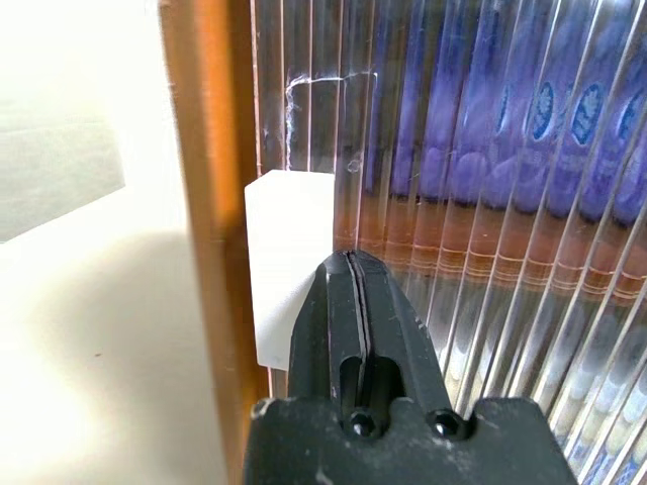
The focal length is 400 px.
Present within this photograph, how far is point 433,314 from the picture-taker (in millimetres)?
126

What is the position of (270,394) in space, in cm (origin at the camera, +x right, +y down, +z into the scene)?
(-1.8, 4.9, 13.1)

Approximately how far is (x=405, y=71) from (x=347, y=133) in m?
0.021

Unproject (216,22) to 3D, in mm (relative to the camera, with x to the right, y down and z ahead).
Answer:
(-25, -53, 94)

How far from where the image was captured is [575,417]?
12.8 centimetres

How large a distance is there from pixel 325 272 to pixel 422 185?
3.7 cm

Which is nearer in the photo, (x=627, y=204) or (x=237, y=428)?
(x=627, y=204)

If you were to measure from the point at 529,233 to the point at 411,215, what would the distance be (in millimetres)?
31

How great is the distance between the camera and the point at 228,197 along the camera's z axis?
0.109 metres

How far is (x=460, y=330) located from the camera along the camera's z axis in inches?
4.96

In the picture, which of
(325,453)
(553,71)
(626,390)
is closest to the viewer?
(325,453)

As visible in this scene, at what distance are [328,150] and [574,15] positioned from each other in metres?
0.062

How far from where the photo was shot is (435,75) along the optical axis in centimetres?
10.0

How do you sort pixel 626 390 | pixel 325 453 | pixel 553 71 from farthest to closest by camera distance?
pixel 626 390
pixel 553 71
pixel 325 453

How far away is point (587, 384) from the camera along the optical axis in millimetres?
122

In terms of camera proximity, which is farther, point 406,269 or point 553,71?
point 406,269

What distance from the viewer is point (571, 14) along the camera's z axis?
85 mm

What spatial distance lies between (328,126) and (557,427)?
0.121 meters

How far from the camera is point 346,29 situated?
96 millimetres

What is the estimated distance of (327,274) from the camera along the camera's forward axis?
0.303 feet

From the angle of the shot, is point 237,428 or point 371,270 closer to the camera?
point 371,270

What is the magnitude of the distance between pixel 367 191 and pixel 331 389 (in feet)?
0.205

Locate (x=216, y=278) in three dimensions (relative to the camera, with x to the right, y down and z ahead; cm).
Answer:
(-3.1, 0.9, 11.4)
